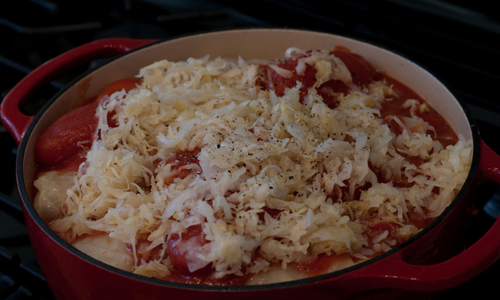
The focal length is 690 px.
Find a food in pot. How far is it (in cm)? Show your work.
Location: (247, 167)
Edges: (34, 183), (469, 155)
Apparent span = √((469 - 34)² + (183 - 155)²) = 436 px
True span ≈ 26.1 cm
Depth = focal length · true span / apparent span = 690 · 26.1 / 436 = 41.3 cm
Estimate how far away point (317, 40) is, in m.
0.547
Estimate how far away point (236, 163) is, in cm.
40.1
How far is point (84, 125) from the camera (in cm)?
45.9
